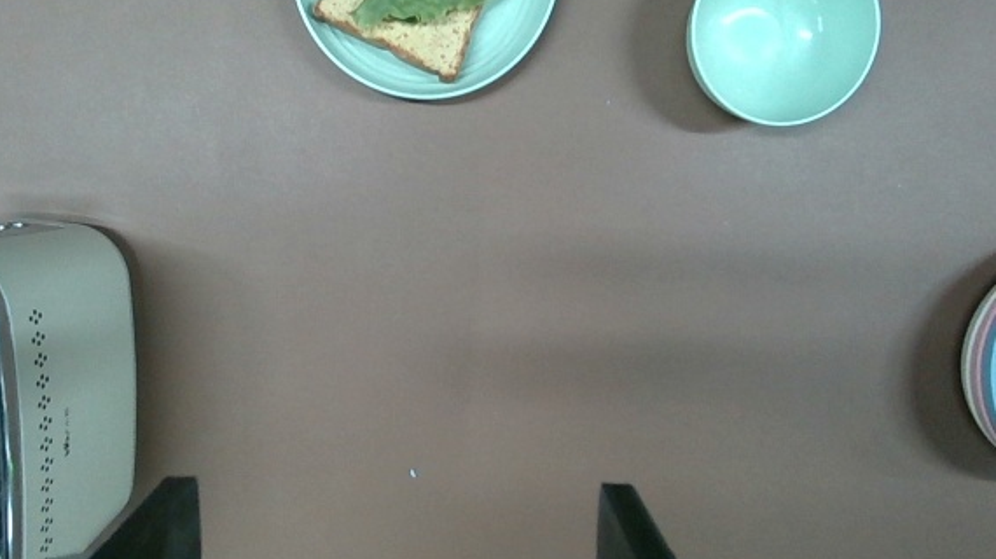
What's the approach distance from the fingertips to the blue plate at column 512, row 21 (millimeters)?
366 mm
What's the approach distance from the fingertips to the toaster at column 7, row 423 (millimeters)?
212 mm
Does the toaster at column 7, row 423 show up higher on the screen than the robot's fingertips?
yes
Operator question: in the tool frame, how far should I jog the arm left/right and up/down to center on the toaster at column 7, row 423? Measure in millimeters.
left: 236 mm; down: 47 mm
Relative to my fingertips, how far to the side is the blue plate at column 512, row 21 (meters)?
right: 0.063 m
